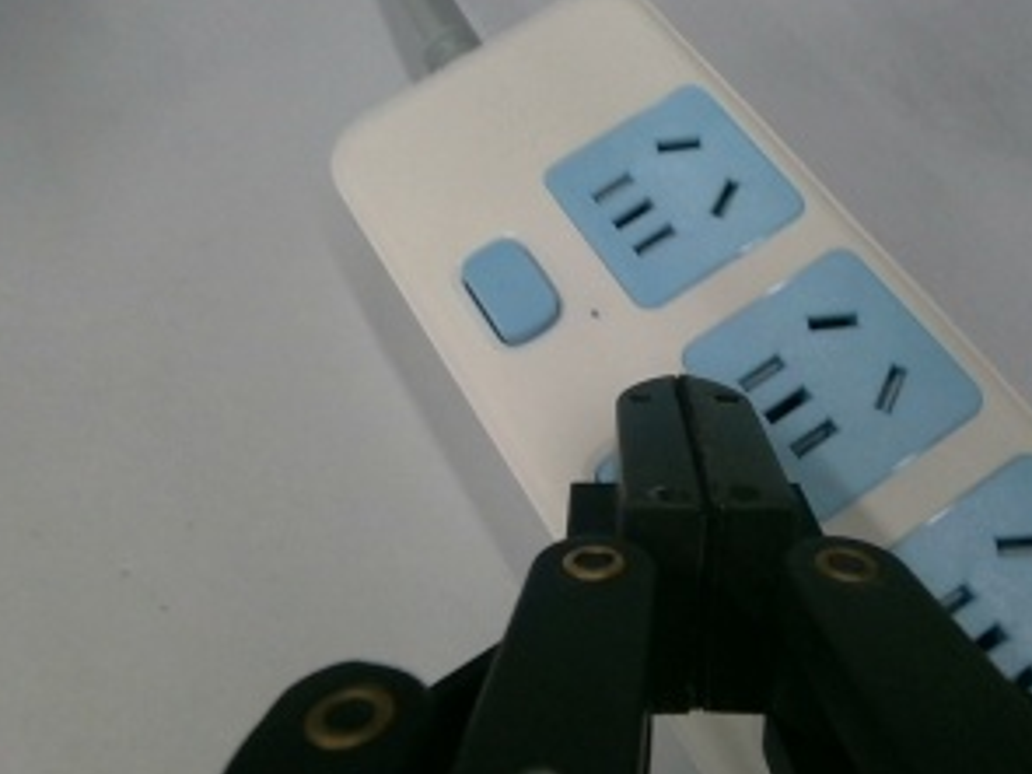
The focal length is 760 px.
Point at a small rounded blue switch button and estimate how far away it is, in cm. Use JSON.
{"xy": [505, 288], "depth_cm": 12.7}
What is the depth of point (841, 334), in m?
0.12
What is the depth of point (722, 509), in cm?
7.2
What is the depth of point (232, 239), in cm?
17.4
